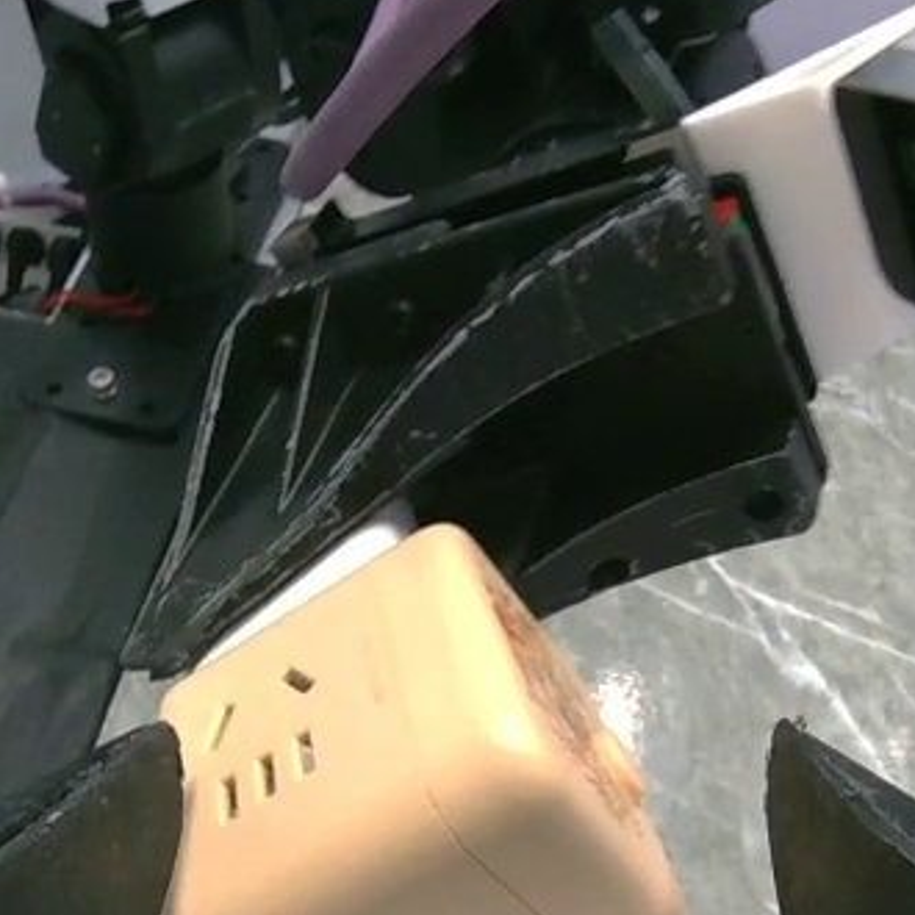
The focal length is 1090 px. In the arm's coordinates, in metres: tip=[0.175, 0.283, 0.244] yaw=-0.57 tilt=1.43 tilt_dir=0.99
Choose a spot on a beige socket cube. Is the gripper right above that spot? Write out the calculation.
Beige socket cube: at (420, 860)
Spot straight below the gripper: (467, 756)
Offset right in the image ≈ -0.006 m
Offset up in the image ≈ -0.019 m
Image right, in the arm's axes = (cos(yaw), sin(yaw)) = (cos(-0.57), sin(-0.57)) = (0.842, -0.540)
Image up, in the arm's axes = (-sin(yaw), cos(yaw)) = (0.540, 0.842)
Move = offset right × image right + offset up × image up = -0.006 × (0.842, -0.540) + (-0.019) × (0.540, 0.842) = (-0.015, -0.013) m
Goal = tip + move = (0.175, 0.283) + (-0.015, -0.013) = (0.160, 0.270) m
Distance to move = √((-0.015)² + (-0.013)²) = 0.01985 m
Lined up (within 0.02 m)? 0.01985 < 0.02, so yes
